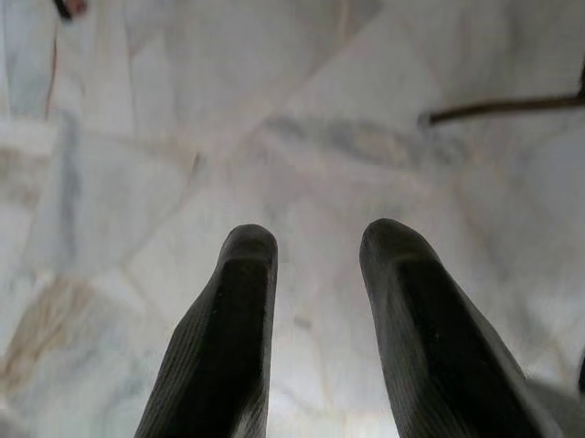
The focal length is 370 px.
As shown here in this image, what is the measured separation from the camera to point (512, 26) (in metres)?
0.803

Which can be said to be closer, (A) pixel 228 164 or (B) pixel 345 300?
(B) pixel 345 300

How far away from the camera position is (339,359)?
2.215 ft

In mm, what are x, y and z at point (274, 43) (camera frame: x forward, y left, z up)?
(803, 44, 378)

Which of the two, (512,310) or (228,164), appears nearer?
(512,310)

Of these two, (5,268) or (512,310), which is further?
(5,268)

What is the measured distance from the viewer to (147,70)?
831 mm

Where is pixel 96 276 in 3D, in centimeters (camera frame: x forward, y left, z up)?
(78.0, 41.9, -12.7)

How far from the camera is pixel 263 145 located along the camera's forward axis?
77.2 cm

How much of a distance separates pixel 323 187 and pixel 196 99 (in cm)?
34.9

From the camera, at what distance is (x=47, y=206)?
32.44 inches

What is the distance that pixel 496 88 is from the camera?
30.78 inches

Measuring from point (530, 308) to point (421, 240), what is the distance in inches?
26.72

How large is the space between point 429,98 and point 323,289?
17.84 inches

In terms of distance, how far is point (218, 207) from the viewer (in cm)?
76.3

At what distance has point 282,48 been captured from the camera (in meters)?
0.800

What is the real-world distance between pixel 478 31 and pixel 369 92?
0.285 metres
